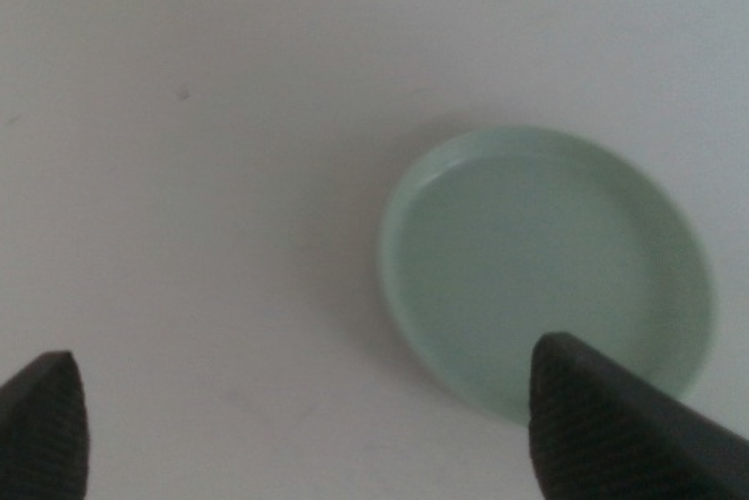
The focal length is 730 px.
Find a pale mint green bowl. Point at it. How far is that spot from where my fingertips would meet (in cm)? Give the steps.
Where the fingertips would meet: pixel (313, 400), depth ≈ 11.9 cm
Pale mint green bowl: pixel (539, 243), depth ≈ 46.0 cm
Forward = object depth - fingertip depth = 46.0 - 11.9 = 34.1 cm
Right of the fingertips ≈ 15.3 cm
Down from the fingertips ≈ -1.0 cm
Straight-line distance = √(forward² + right² + down²) = √(34.1² + 15.3² + (-1.0)²) = 37.4 cm
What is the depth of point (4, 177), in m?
0.481
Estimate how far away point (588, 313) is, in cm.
43.9
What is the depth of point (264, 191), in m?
0.480
